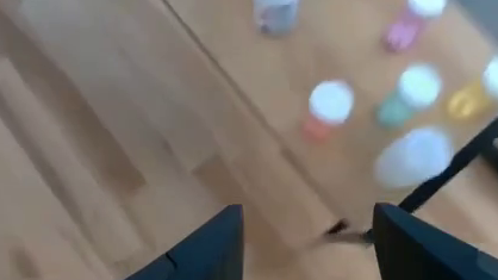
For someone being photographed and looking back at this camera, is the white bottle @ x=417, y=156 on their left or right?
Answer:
Left
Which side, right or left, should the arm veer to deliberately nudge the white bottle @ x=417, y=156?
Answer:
Right
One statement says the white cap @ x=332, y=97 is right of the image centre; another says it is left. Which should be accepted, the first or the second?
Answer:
The first
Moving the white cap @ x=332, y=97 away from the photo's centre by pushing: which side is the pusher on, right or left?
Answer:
Left
